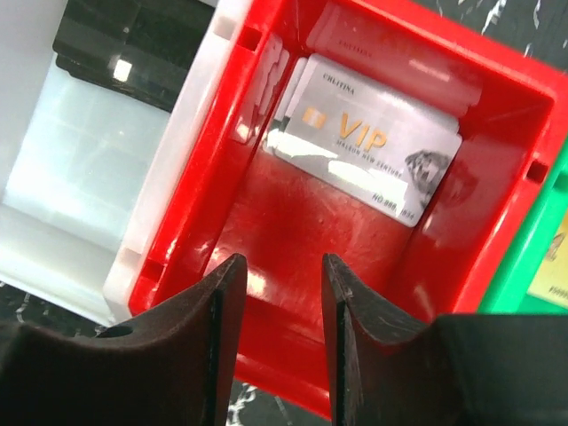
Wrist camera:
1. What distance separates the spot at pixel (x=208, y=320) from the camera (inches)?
3.5 inches
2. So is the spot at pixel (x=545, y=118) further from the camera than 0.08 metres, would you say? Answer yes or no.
Yes
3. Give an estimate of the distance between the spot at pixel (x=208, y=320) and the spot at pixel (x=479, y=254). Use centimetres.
10.2 centimetres
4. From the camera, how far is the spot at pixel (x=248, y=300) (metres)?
0.221 metres
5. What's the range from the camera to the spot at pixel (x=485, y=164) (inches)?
6.4 inches
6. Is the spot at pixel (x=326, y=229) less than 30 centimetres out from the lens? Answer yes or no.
Yes
